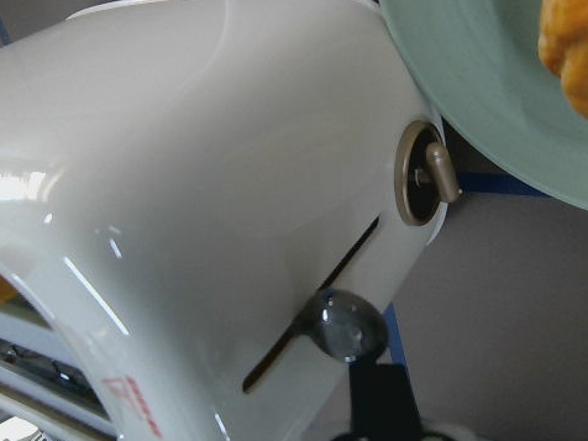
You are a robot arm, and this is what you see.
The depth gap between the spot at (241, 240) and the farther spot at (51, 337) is 3.4 cm.
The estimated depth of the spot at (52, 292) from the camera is 14.3 cm.
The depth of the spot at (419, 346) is 34.0 cm.
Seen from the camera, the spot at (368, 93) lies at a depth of 19.0 cm.
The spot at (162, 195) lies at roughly 13.6 cm from the camera.
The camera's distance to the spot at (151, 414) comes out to 15.3 cm.
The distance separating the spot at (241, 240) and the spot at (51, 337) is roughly 7.5 cm.
